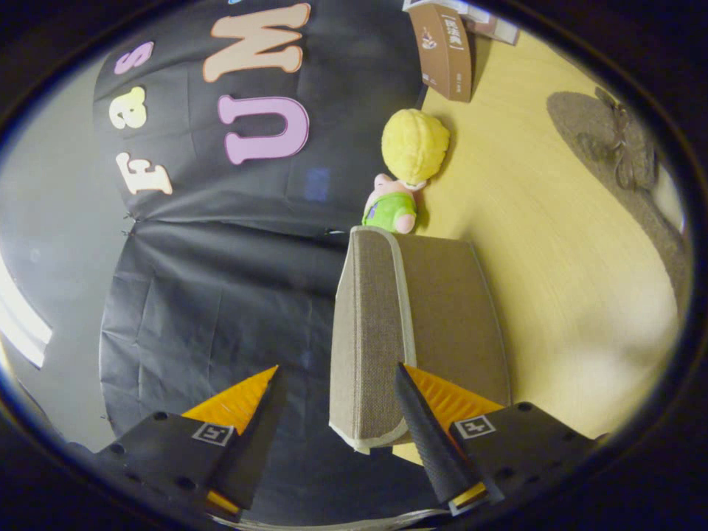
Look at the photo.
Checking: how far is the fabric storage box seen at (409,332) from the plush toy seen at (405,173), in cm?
33.9cm
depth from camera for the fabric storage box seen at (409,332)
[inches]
8.2in
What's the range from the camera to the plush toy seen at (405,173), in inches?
16.3in
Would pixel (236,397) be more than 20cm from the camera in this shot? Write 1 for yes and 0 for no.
0
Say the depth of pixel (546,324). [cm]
18.4cm
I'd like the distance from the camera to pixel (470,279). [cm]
29.0cm
